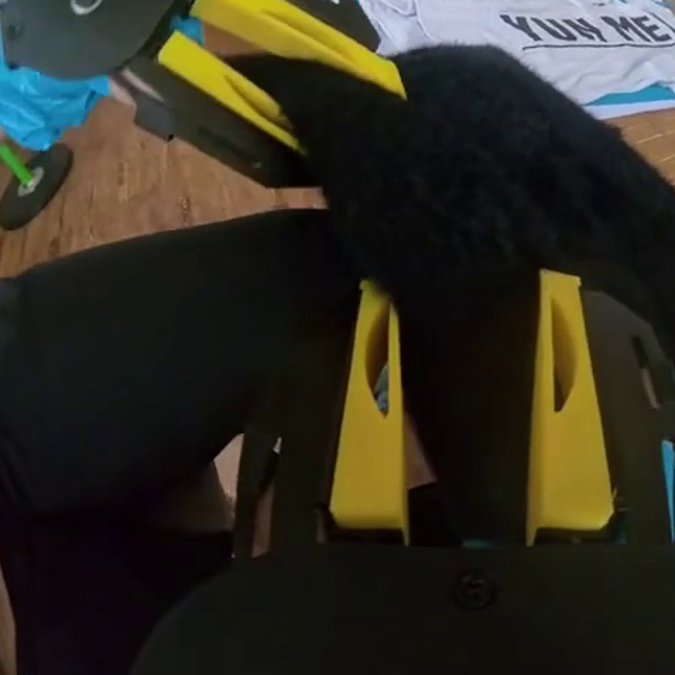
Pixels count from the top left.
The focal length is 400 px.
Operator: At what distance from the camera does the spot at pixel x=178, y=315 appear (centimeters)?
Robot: It's roughly 26.8 centimeters from the lens.
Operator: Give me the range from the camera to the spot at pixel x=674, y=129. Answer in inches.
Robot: Somewhere near 12.5 inches.
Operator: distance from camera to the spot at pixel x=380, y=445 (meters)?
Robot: About 0.075 meters.
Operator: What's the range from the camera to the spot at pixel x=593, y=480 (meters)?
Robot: 0.057 meters, roughly.
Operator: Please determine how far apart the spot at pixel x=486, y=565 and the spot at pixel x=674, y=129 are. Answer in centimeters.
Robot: Somewhere around 55.0 centimeters.
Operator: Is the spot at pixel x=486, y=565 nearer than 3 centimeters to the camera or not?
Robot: no
